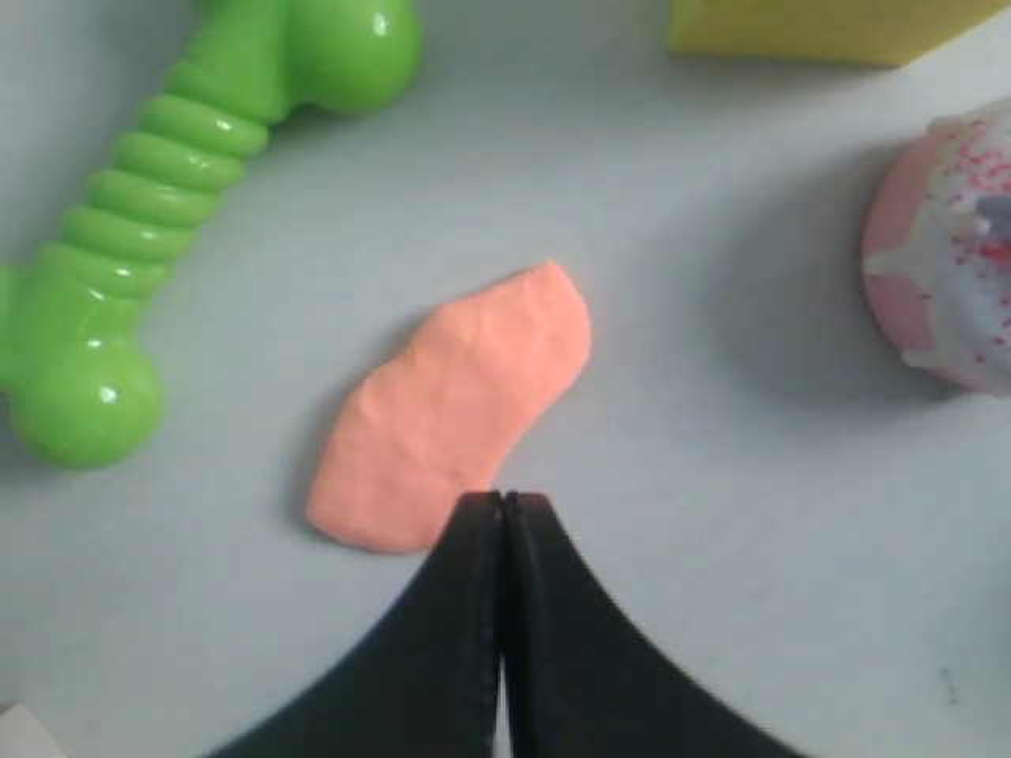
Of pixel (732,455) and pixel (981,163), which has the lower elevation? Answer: Pixel (732,455).
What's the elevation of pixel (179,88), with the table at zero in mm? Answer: Roughly 27 millimeters.
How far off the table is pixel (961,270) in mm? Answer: Roughly 36 millimeters.
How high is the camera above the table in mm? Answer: Roughly 196 millimeters.
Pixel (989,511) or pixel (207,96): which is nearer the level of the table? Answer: Pixel (989,511).
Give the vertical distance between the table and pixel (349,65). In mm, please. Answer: Roughly 28 millimeters.
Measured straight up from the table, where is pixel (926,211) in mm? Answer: Roughly 30 millimeters.
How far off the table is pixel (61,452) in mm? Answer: Roughly 27 millimeters.
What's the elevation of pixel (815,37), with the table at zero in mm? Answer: Roughly 16 millimeters.
